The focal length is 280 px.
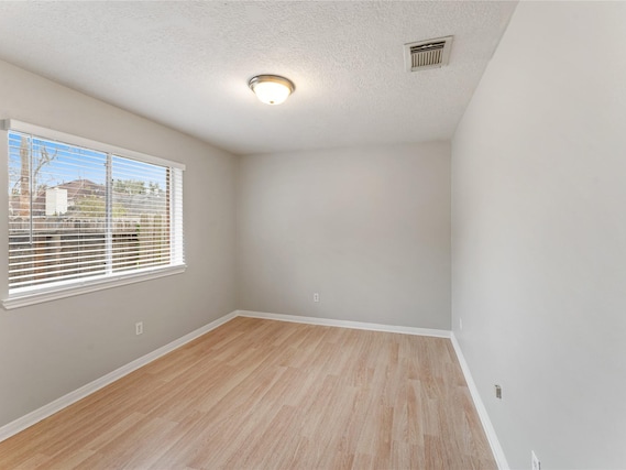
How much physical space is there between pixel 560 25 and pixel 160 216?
3.49m

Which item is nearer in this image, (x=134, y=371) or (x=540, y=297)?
(x=540, y=297)

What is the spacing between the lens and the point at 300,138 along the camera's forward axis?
3.55 meters

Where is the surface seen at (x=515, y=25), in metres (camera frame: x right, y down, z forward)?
(1.02, -1.05, 1.37)

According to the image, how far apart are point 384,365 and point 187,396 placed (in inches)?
72.6

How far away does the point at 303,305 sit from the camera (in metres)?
4.19

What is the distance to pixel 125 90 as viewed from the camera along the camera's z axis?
235 centimetres

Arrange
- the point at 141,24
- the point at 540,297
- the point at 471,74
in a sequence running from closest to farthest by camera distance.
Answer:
1. the point at 540,297
2. the point at 141,24
3. the point at 471,74

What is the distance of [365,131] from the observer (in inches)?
128

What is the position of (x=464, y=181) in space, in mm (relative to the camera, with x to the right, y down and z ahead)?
(1461, -518, 2646)

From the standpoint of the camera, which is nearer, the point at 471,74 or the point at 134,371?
the point at 471,74

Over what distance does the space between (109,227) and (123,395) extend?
4.85 ft

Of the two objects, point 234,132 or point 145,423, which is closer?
point 145,423

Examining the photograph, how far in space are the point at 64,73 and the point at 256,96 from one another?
4.45 feet

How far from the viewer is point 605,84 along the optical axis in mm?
728

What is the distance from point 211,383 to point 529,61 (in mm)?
3148

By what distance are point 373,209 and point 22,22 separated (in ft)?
11.1

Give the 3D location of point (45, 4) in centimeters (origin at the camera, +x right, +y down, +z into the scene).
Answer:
(-135, -117, 148)

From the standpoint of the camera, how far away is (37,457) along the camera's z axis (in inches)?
70.5

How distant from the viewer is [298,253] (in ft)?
13.8

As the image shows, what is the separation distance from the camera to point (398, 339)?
3.53 m

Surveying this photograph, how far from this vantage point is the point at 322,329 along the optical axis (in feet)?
12.8

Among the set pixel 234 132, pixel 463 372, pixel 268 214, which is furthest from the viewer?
pixel 268 214
